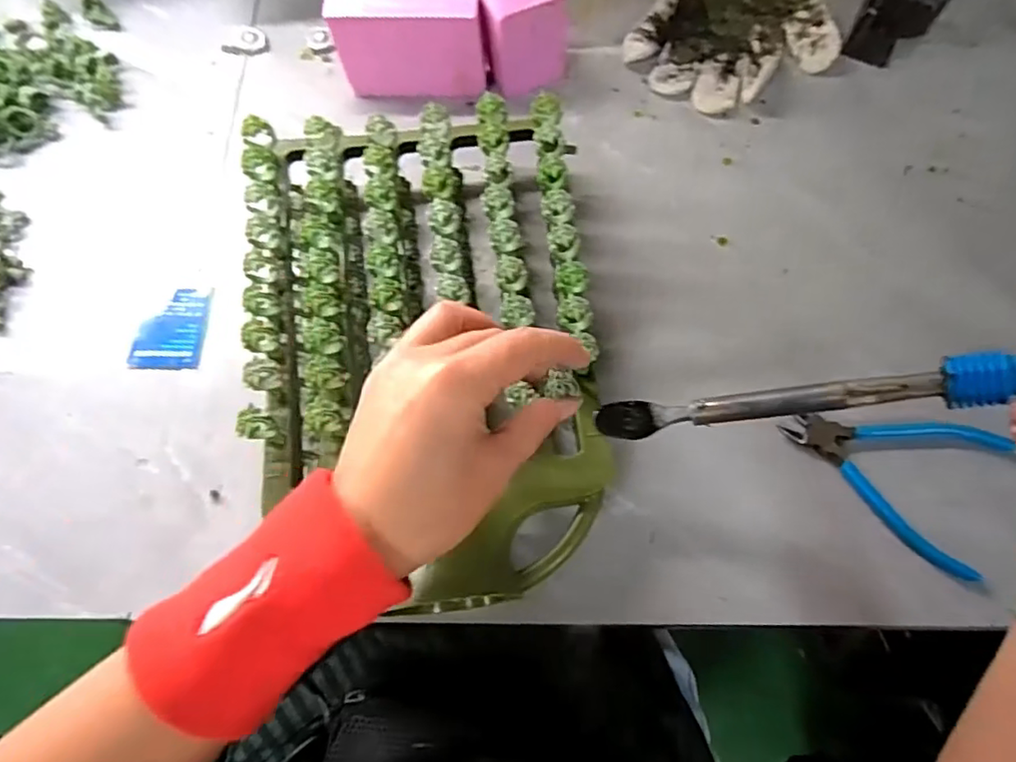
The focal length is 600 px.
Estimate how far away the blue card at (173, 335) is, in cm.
42.3
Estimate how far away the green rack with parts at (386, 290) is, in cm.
38.2
